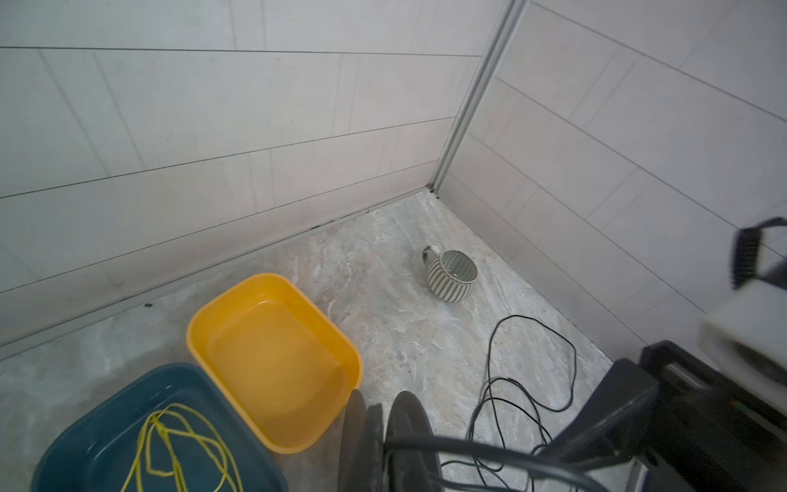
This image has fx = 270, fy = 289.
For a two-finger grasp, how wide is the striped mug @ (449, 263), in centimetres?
about 9.8cm
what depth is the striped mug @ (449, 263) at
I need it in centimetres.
about 60.7cm
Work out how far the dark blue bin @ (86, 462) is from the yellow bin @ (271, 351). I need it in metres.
about 0.227m
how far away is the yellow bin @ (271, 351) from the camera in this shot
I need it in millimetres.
about 453mm
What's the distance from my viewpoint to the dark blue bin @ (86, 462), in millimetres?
about 316mm
